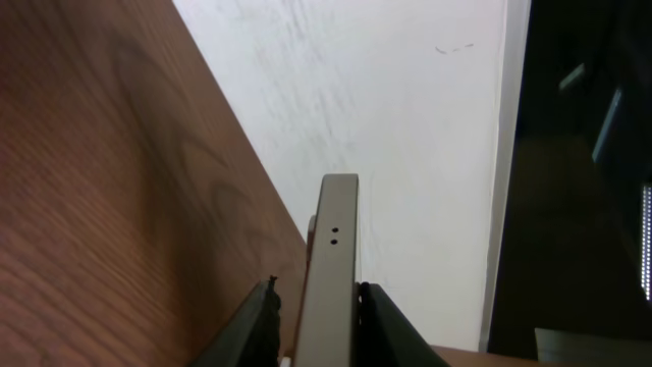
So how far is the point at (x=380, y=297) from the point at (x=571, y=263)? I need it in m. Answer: 1.121
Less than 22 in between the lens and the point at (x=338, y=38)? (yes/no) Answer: yes
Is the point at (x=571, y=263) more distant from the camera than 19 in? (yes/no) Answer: yes
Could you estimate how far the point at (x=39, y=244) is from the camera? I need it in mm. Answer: 262
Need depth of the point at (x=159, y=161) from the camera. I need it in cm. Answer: 36.8
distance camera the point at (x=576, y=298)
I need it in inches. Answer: 35.7
